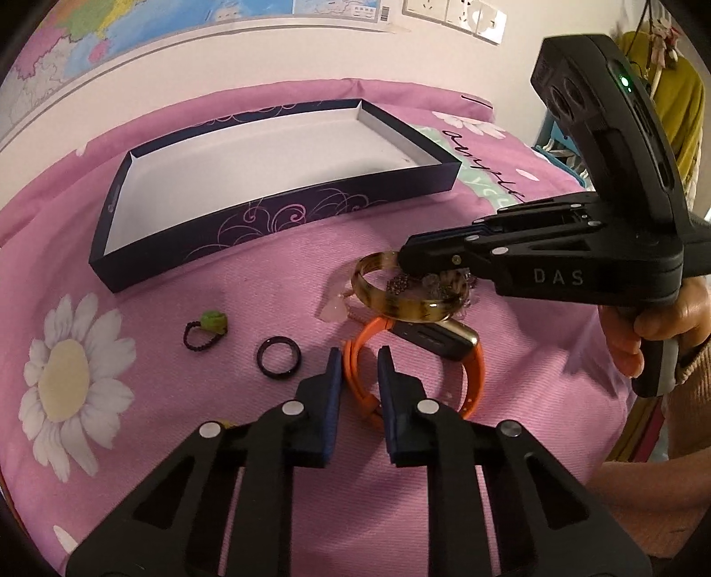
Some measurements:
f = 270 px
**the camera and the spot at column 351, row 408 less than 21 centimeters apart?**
yep

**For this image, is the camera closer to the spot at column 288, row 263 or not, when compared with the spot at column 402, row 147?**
yep

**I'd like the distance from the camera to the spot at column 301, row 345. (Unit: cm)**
about 13.2 centimeters

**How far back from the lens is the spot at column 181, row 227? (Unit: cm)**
about 13.0 centimeters

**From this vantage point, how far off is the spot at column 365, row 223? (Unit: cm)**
about 19.1 centimeters

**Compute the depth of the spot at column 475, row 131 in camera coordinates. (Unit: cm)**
about 37.1 centimeters

